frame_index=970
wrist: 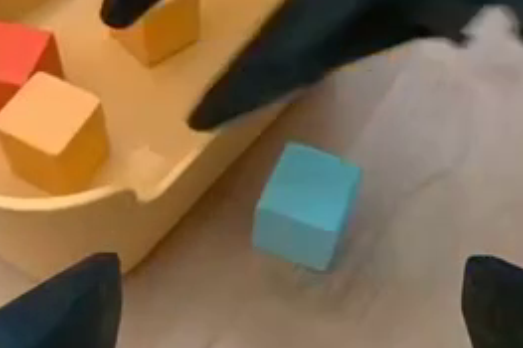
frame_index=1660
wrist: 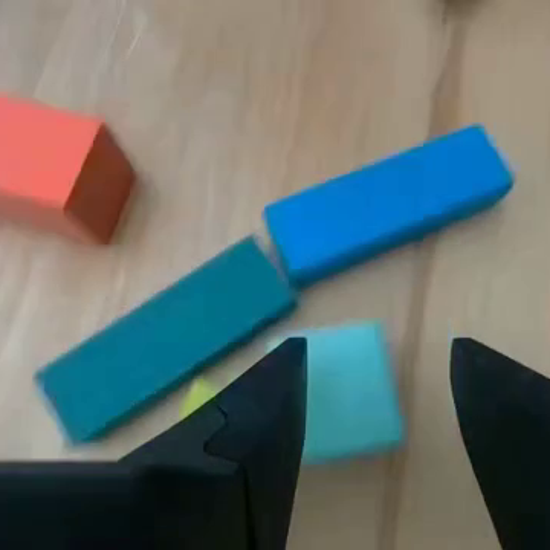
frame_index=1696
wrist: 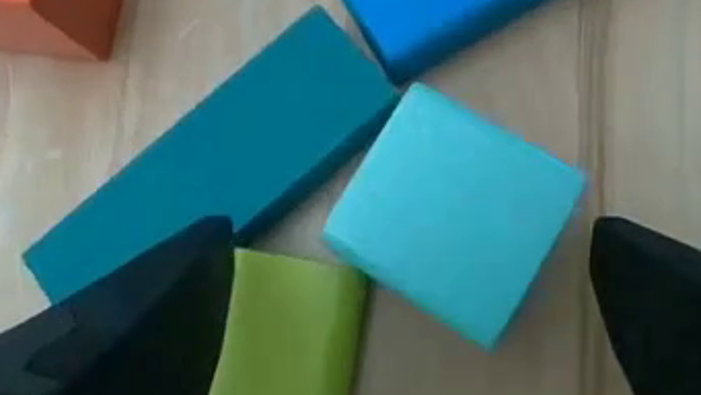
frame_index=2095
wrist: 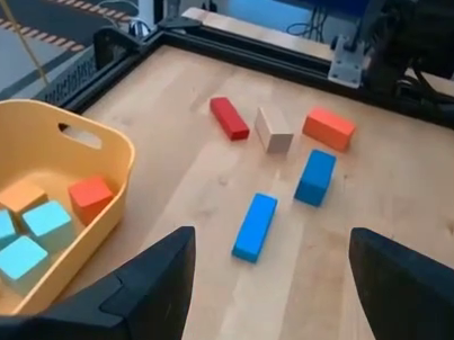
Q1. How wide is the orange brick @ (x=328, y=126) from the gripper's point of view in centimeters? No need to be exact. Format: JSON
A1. {"estimate_cm": 4}

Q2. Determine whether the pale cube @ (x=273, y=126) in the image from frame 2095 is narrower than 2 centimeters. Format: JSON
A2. {"estimate": false}

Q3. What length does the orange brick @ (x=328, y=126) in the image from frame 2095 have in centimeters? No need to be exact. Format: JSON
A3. {"estimate_cm": 6}

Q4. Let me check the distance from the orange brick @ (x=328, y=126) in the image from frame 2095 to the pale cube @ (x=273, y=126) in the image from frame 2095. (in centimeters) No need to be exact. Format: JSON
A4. {"estimate_cm": 8}

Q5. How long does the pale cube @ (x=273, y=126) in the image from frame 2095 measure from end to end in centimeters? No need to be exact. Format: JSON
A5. {"estimate_cm": 7}

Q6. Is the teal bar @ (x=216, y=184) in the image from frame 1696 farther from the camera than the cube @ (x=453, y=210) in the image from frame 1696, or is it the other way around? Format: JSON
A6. {"estimate": "teal bar"}

